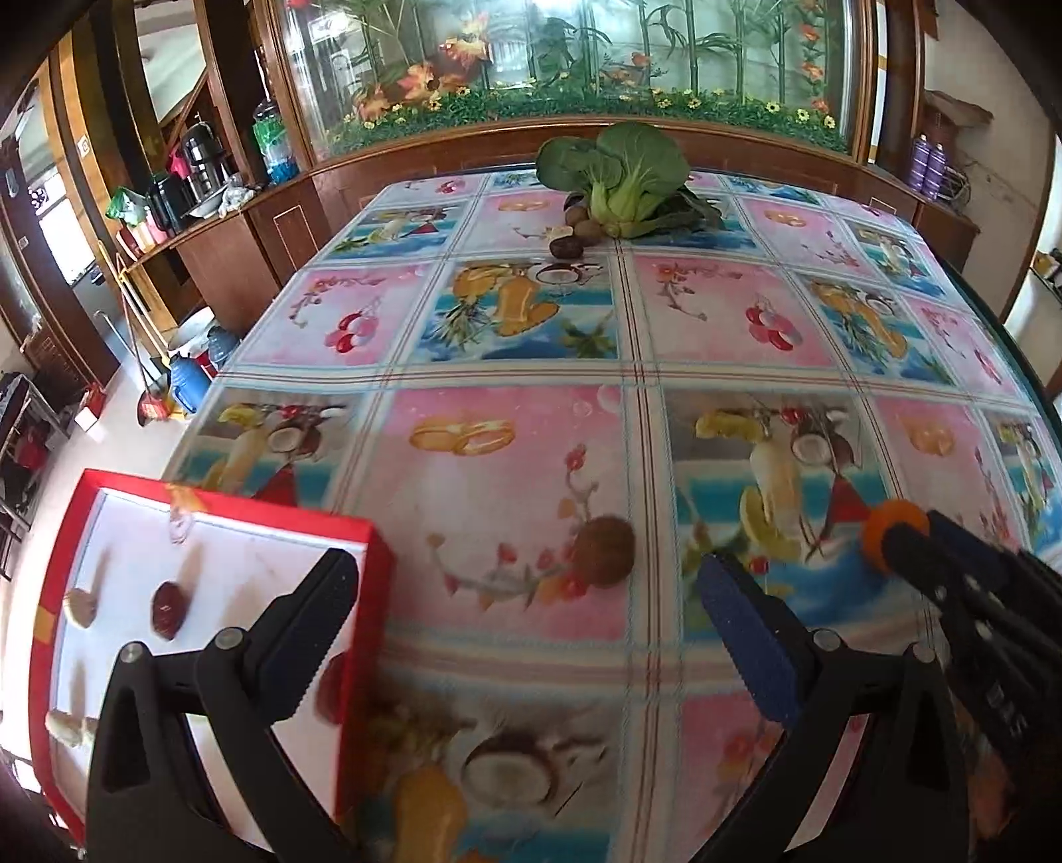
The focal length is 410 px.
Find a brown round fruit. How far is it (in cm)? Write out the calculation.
Pixel: (603, 555)
Edges: (573, 551), (634, 551)
Span in pixels = 634 − 573 = 61 px
Actual span ≈ 2.2 cm
Depth = focal length × actual span ÷ span in pixels = 410 × 2.2 ÷ 61 = 14.8 cm
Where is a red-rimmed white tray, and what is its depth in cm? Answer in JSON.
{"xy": [223, 552], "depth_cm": 15.6}
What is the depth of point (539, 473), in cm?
18.1
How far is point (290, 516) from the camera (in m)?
0.147
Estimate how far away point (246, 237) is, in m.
0.958
